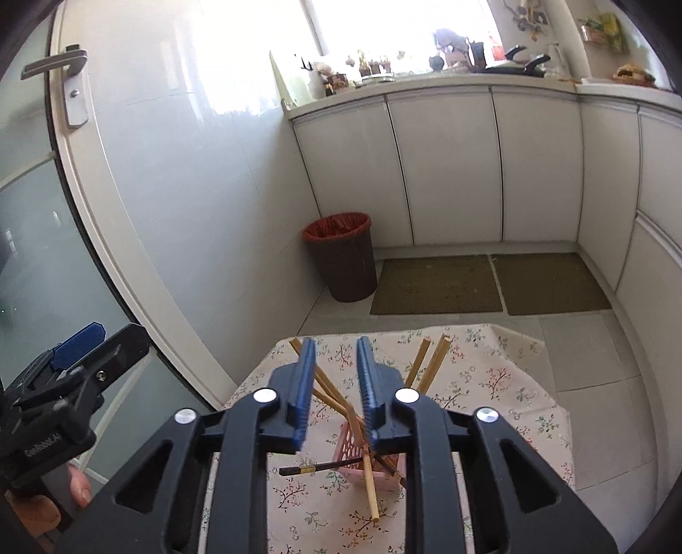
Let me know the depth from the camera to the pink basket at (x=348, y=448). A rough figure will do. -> about 26 cm
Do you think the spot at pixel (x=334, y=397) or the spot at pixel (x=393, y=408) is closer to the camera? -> the spot at pixel (x=393, y=408)
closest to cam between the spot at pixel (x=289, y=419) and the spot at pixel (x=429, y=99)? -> the spot at pixel (x=289, y=419)
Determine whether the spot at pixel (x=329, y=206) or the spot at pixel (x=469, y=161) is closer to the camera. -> the spot at pixel (x=469, y=161)
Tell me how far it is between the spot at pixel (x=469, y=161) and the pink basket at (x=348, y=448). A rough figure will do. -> about 99 cm
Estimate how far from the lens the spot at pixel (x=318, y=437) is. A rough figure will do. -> about 37 cm
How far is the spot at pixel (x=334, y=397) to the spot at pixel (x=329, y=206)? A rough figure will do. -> about 99 cm
